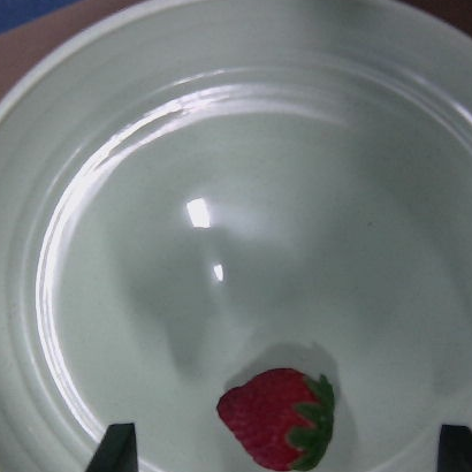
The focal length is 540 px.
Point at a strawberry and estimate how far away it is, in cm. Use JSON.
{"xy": [279, 415], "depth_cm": 16.2}
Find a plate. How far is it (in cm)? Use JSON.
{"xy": [235, 184], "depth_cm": 16.2}
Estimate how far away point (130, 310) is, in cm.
17.7
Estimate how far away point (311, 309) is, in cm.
17.3
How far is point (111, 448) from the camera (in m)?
0.128
